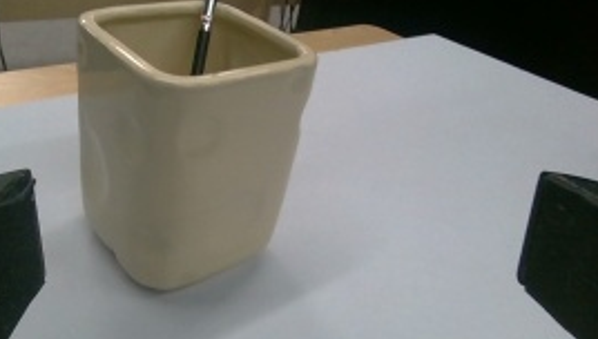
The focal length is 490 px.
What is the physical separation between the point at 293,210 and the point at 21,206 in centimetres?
22.1

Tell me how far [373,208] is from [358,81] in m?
0.21

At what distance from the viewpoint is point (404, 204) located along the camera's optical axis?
32.8 centimetres

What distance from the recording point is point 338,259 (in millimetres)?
267

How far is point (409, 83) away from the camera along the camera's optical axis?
515 mm

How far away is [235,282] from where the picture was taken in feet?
0.77

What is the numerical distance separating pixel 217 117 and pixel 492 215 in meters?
0.23

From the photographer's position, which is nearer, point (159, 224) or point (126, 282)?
point (159, 224)

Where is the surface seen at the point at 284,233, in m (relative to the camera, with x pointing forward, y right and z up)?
(0.275, -0.009, -0.036)

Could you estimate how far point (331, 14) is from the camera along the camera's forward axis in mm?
1595

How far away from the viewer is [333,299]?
241 mm

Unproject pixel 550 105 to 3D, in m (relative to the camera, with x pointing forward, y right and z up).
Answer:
(0.533, 0.252, 0.064)

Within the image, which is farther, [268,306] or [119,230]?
[268,306]

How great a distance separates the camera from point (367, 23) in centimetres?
150.3

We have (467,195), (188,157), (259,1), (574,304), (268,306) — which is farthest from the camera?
(259,1)

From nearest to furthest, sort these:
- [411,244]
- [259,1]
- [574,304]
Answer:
[574,304]
[411,244]
[259,1]

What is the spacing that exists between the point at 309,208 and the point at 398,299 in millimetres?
77

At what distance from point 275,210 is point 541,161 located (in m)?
0.28

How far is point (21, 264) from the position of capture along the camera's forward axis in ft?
0.26

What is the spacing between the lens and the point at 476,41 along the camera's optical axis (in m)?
1.27

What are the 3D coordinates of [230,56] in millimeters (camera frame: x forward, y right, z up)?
(239, -34, 56)

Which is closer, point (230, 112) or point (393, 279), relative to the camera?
point (230, 112)

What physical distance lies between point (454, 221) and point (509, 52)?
1.02 m
